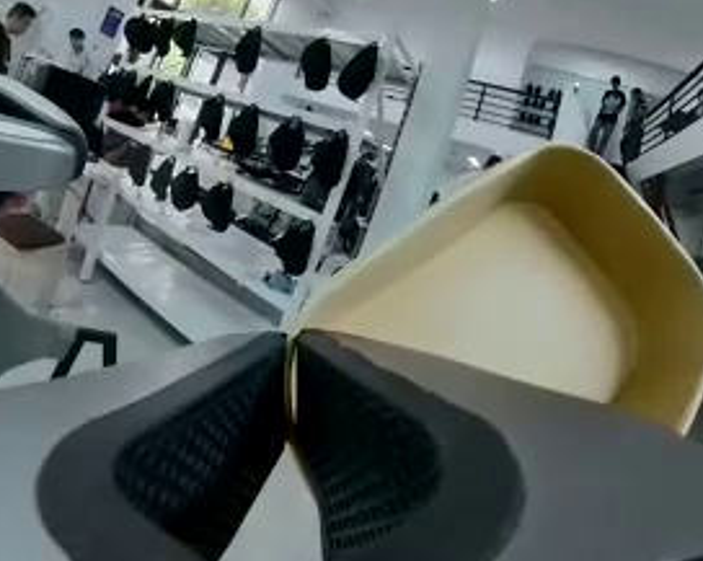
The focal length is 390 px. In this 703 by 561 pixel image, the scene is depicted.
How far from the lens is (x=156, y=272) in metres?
2.54

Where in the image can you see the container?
(549, 285)

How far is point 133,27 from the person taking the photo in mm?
2110

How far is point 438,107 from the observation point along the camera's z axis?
200.2 centimetres

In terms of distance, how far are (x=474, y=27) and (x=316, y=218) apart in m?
1.43

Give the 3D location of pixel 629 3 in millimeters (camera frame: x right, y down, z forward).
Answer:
(1728, -1447, 1710)

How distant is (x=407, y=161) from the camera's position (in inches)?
82.27

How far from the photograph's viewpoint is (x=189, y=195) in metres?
1.99

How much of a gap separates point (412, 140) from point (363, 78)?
22.96 inches

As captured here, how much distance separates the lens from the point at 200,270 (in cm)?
286.8

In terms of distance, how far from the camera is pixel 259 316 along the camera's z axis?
2618 mm

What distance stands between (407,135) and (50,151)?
2121 mm

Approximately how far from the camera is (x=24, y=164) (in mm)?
131

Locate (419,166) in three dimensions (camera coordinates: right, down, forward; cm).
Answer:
(38.3, -59.8, 207.4)
